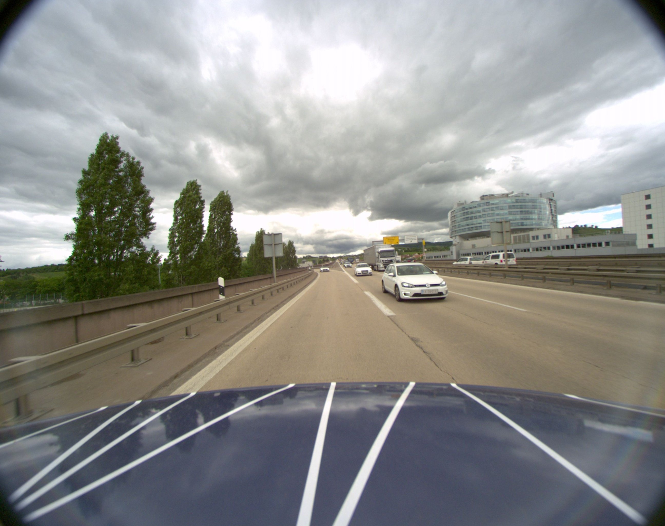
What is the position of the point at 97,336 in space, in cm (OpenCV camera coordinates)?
(-416, 123, 410)

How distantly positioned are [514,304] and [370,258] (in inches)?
1298

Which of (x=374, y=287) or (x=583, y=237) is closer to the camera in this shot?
(x=374, y=287)

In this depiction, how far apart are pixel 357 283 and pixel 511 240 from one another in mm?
10478

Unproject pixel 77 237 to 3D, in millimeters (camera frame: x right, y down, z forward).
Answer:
(-15967, -1746, 14569)

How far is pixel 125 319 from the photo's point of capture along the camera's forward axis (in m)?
4.69

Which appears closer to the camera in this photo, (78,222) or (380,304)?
(380,304)

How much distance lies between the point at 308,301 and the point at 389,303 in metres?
3.75

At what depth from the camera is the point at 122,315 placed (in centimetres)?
460

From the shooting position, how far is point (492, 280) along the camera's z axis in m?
14.3

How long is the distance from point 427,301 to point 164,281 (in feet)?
85.7

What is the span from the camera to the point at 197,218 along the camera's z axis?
25.4 meters

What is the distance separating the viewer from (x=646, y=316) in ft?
19.0

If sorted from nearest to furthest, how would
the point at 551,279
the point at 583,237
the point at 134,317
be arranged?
the point at 134,317
the point at 551,279
the point at 583,237

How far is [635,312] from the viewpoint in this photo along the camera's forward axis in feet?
20.0

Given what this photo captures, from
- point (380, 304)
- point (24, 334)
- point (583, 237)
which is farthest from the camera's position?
point (583, 237)

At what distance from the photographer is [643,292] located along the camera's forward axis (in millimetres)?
8028

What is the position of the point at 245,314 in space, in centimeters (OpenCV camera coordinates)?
(-302, 167, 802)

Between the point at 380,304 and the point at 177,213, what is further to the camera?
the point at 177,213

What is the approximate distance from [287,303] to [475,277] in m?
13.3

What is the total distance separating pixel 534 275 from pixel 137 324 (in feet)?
50.8

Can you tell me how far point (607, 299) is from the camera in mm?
7812

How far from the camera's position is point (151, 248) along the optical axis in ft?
58.1
